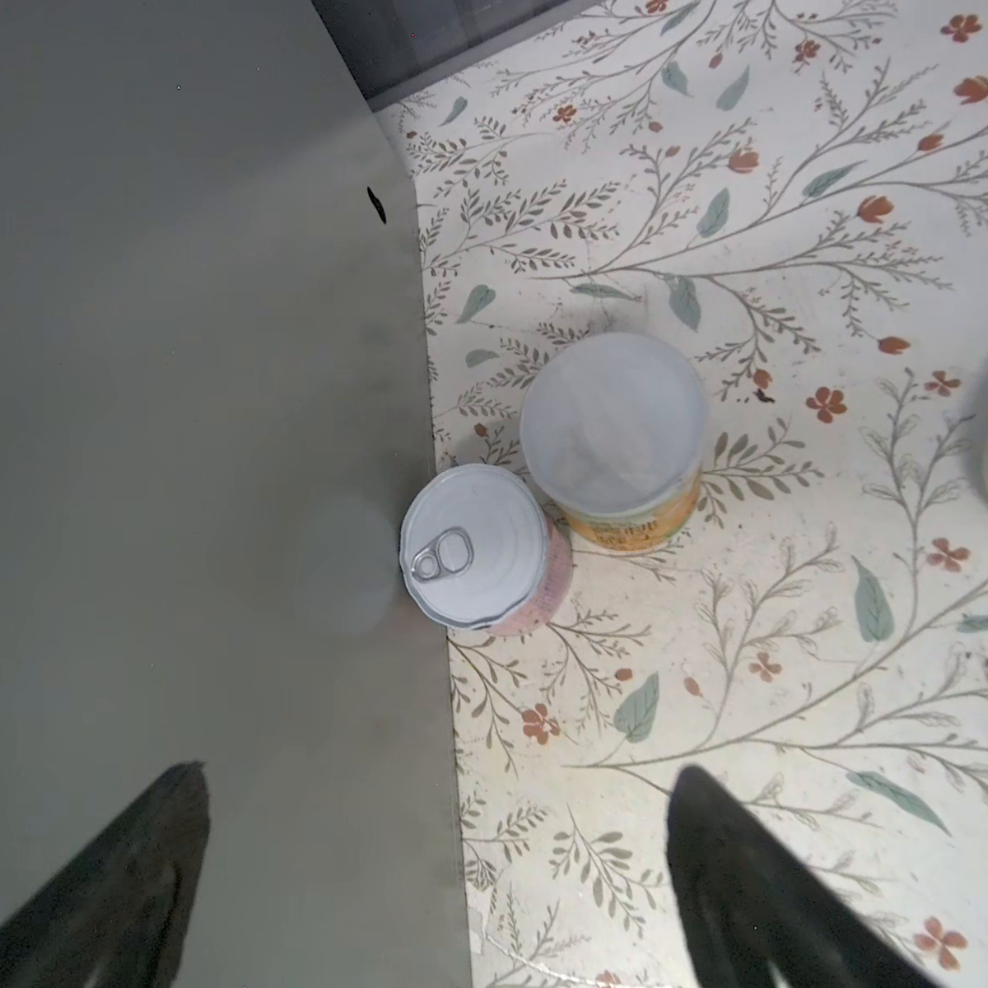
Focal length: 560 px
left or right the pink tin near [474, 548]:
right
left or right the plastic-lidded tin near [616, 429]:
right
